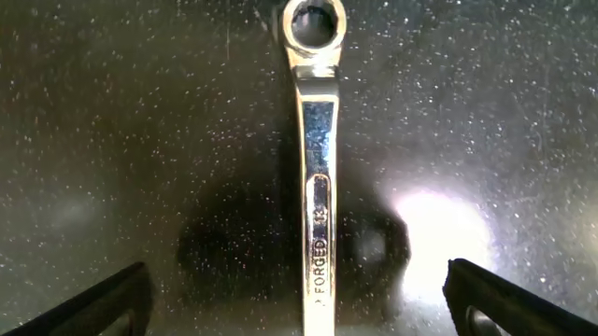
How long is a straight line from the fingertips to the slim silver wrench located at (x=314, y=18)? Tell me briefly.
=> The slim silver wrench located at (x=314, y=18) lies roughly 93 mm from the fingertips.
